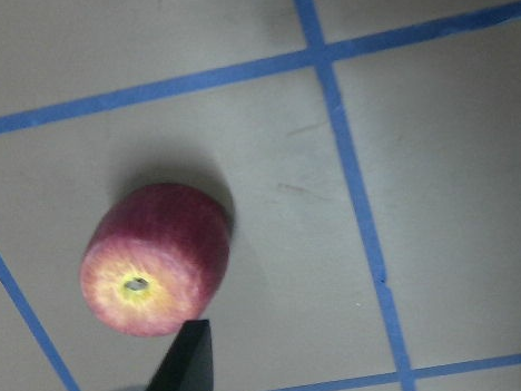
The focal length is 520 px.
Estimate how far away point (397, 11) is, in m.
0.235
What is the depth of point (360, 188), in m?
0.274
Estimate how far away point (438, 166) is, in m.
0.265
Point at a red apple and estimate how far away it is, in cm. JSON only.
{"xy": [156, 257], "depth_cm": 24.9}
